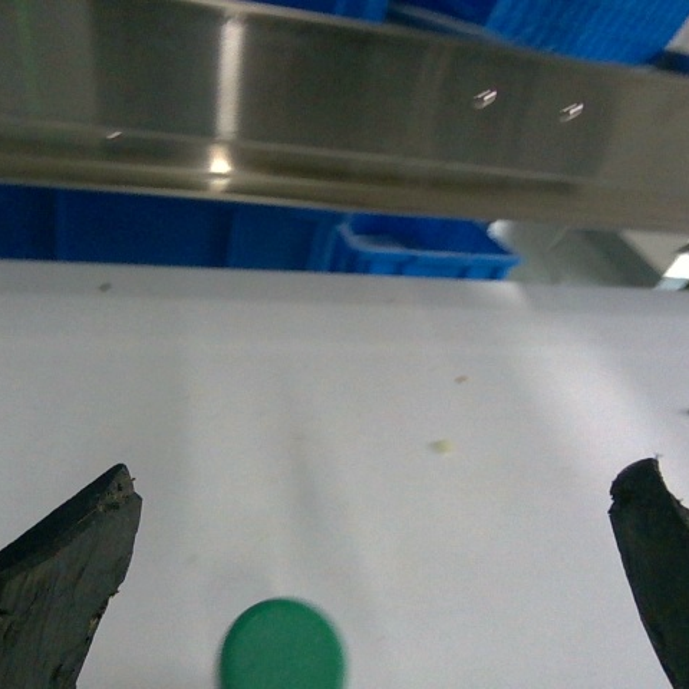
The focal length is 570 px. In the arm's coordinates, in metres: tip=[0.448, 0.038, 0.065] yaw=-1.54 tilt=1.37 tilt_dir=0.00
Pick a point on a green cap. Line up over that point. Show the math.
Green cap: at (282, 650)
Spot straight below the gripper: (309, 666)
Offset right in the picture ≈ -0.008 m
Offset up in the picture ≈ 0.003 m
Picture right, in the arm's axes = (cos(yaw), sin(yaw)) = (cos(-1.54), sin(-1.54)) = (0.031, -1.000)
Picture up, in the arm's axes = (-sin(yaw), cos(yaw)) = (1.000, 0.031)
Move = offset right × picture right + offset up × picture up = -0.008 × (0.031, -1.000) + 0.003 × (1.000, 0.031) = (0.003, 0.008) m
New position = tip + move = (0.448, 0.038) + (0.003, 0.008) = (0.451, 0.046) m
Distance to move = √(0.003² + 0.008²) = 0.009 m
Lined up to begin with (within 0.02 m)? 0.009 < 0.02, so yes
